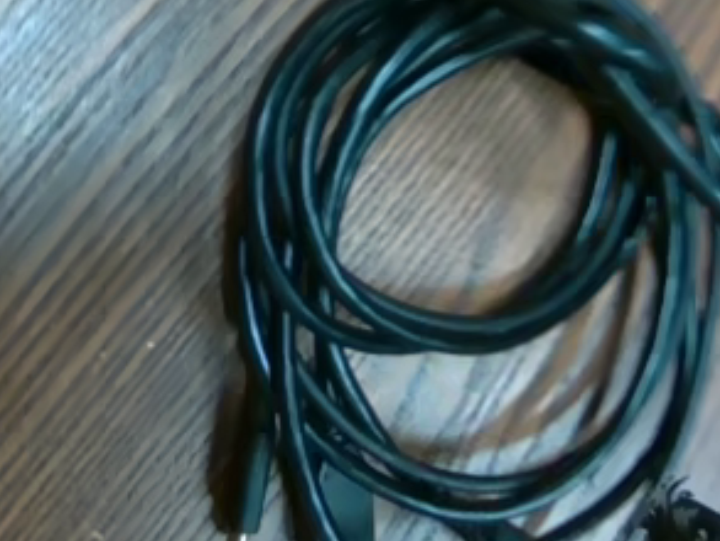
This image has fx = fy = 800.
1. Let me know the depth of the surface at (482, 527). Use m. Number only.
0.193
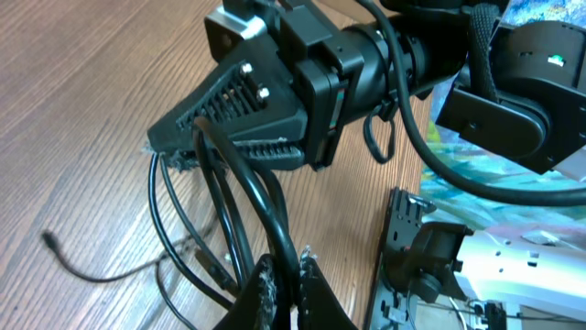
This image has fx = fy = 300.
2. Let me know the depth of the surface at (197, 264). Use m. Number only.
0.419
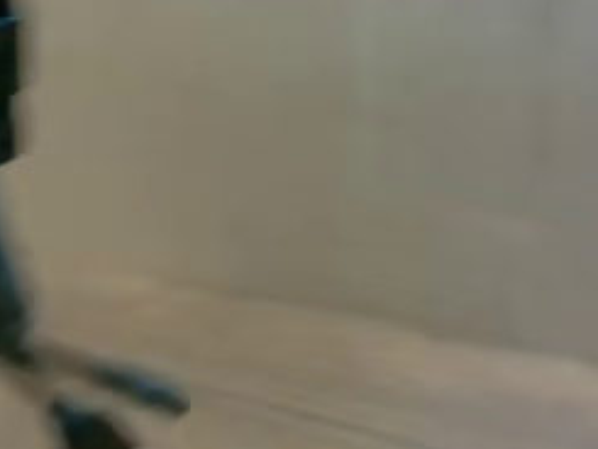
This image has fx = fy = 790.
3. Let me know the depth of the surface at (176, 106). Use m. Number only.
0.803
